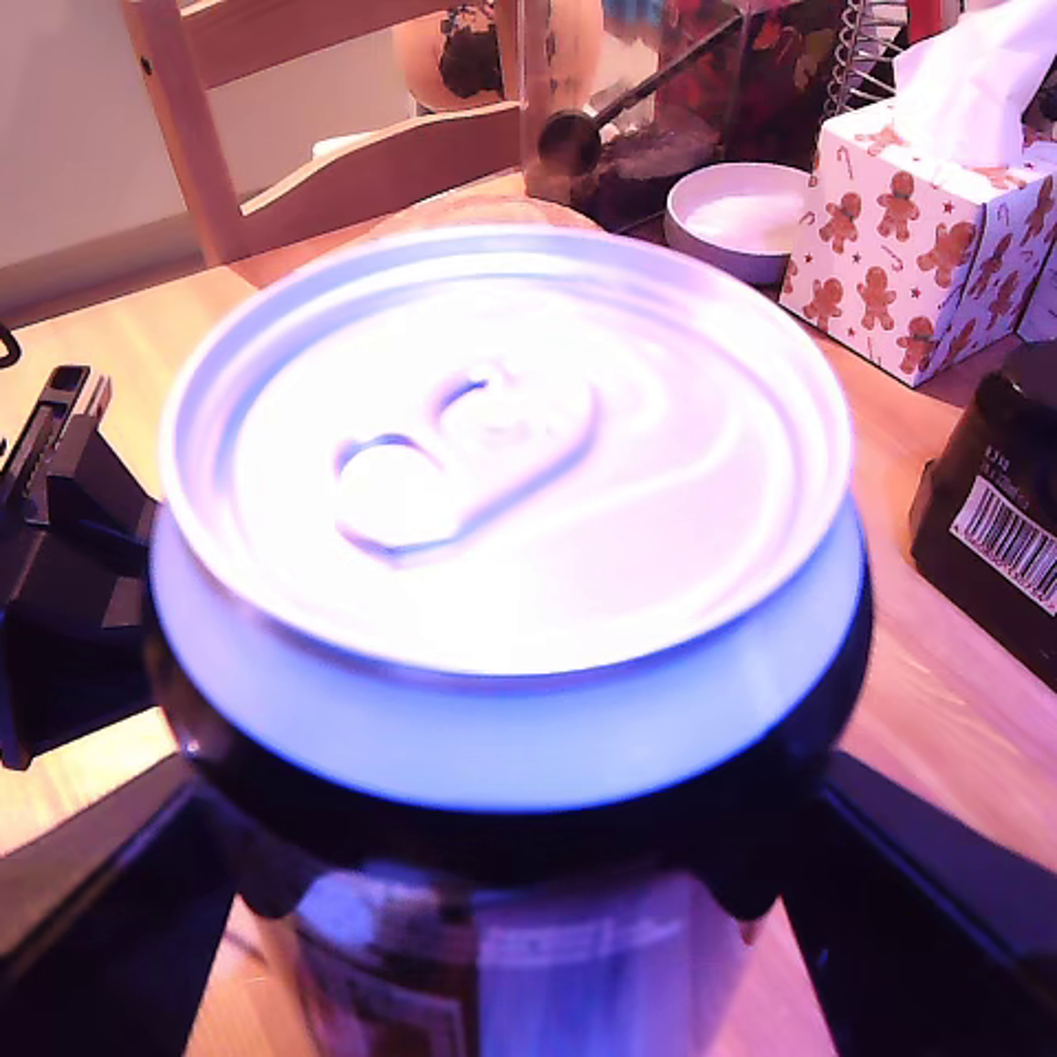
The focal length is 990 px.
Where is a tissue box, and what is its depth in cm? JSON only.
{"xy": [919, 247], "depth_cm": 55.4}
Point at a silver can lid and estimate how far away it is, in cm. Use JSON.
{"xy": [467, 450], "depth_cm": 8.7}
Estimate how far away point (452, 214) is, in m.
0.670
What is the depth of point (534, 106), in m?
0.811
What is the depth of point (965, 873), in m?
0.089
